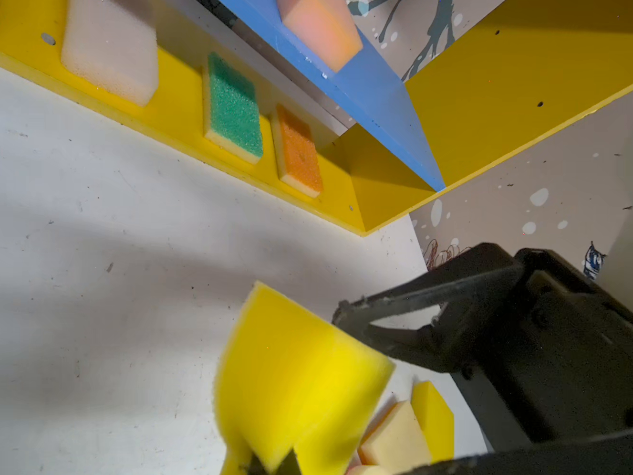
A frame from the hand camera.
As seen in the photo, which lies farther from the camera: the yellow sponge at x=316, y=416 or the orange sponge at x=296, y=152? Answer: the orange sponge
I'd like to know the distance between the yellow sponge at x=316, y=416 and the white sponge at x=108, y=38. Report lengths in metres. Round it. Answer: 0.31 m
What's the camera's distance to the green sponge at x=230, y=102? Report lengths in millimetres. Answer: 366 mm
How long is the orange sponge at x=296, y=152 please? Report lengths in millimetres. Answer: 117 mm
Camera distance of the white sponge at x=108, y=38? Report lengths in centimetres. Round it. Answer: 26 cm
